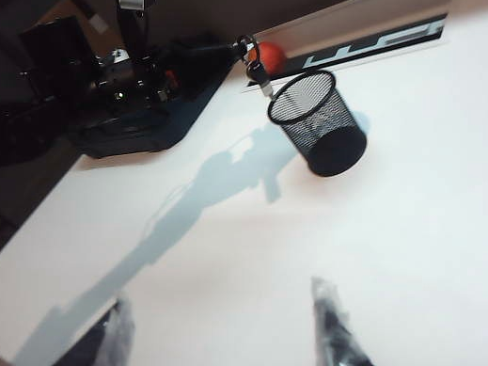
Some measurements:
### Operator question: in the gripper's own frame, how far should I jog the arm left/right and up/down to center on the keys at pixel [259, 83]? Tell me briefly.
It's 0.1 in left and 4.6 in down.

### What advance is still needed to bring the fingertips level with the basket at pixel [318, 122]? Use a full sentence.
To be level with the basket at pixel [318, 122], the gripper must still advance 14.0 in.

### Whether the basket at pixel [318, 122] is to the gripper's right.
Yes.

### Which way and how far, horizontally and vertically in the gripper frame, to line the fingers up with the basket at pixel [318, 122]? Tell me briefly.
Go 2.5 in right and 6.0 in down.

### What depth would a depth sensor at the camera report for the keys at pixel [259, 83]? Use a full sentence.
The distance between the lens and the keys at pixel [259, 83] is 19.1 in.

